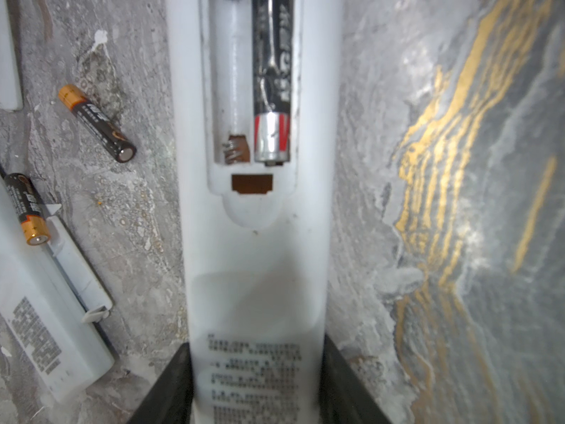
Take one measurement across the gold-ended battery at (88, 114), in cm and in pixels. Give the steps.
Real size ≈ 4.4 cm
Opposite edges: (63, 87), (130, 158)
Size in pixels = √((130 − 63)² + (158 − 87)²) = 98 px
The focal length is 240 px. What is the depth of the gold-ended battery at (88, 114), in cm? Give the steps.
Depth = focal length × real size / size in pixels = 240 × 4.4 / 98 = 10.8 cm
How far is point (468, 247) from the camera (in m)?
0.075
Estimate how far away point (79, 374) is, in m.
0.123
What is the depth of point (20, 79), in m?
0.131
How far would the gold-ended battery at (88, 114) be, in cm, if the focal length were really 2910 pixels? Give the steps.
Depth = focal length × real size / size in pixels = 2910 × 4.4 / 98 = 130.7 cm
